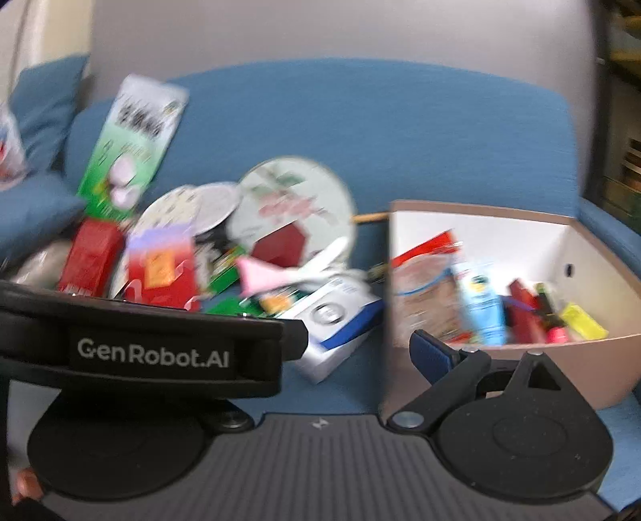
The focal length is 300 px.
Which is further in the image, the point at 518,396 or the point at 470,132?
the point at 470,132

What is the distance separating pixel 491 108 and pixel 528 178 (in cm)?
12.0

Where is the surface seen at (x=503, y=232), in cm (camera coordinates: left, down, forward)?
(-24.9, -4.9, 36.0)

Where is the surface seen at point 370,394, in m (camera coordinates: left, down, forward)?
(-0.044, 0.120, 0.265)

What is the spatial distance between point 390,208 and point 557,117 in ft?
1.135

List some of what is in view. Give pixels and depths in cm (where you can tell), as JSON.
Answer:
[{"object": "sofa backrest", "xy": [401, 128], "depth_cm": 38.4}, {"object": "cardboard box", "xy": [601, 361]}]

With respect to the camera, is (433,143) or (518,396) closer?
(518,396)

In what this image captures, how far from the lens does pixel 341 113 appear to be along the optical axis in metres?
0.390

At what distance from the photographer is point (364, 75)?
37.1cm

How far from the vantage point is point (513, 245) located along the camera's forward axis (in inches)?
14.34

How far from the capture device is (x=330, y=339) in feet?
0.936

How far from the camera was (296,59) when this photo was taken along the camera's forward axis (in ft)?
1.287

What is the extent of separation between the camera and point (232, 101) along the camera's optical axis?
0.420 m

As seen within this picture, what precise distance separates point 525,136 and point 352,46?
320mm

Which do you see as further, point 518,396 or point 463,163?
point 463,163

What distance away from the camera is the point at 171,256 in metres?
0.362

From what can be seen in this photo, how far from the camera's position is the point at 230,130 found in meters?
0.428

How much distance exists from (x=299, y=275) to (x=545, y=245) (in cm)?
35.7
